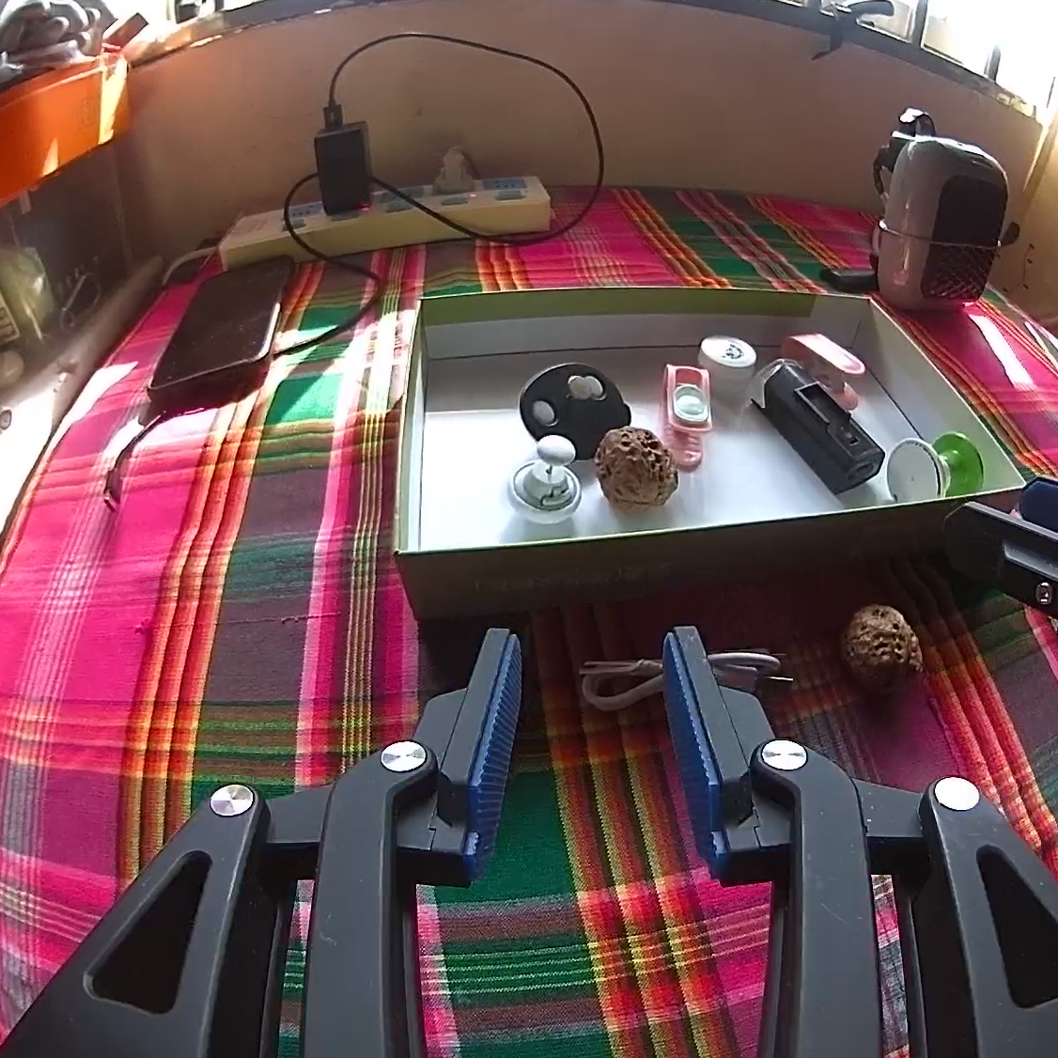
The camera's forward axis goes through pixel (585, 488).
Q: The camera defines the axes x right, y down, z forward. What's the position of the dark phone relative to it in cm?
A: (-20.5, -9.1, 26.9)
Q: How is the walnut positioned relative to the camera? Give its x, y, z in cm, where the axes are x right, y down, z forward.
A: (1.5, -1.0, 19.3)
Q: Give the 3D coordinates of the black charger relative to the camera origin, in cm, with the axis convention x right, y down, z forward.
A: (-17.9, -24.1, 34.7)
